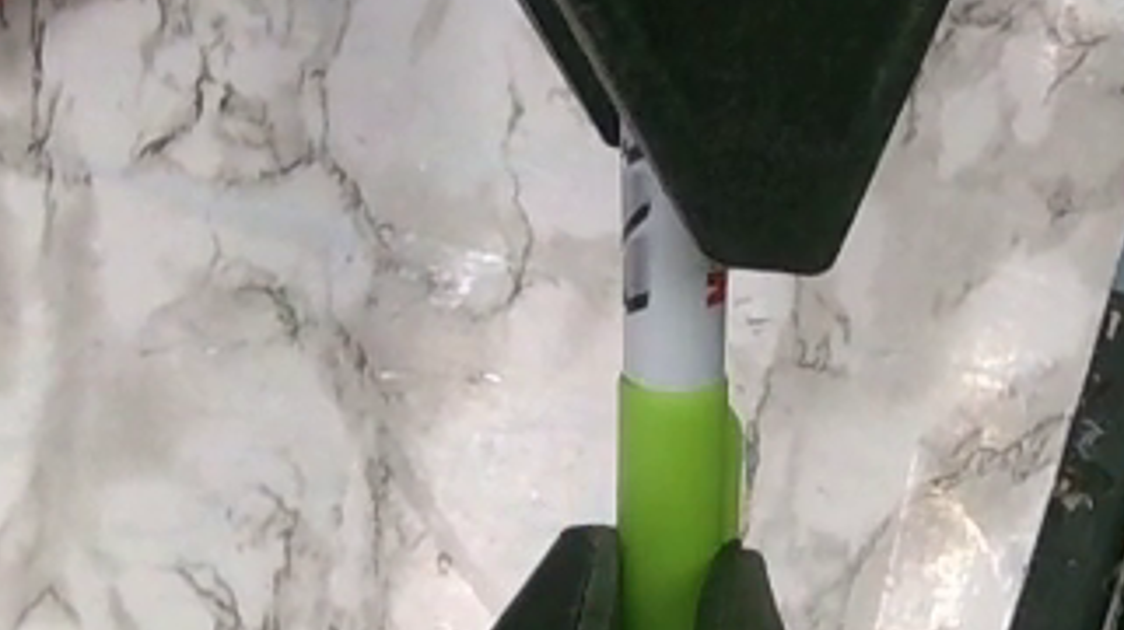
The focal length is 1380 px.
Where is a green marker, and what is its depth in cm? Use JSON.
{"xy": [681, 463], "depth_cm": 13.4}
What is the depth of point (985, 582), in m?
0.363
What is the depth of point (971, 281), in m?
0.350
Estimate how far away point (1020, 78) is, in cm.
34.1
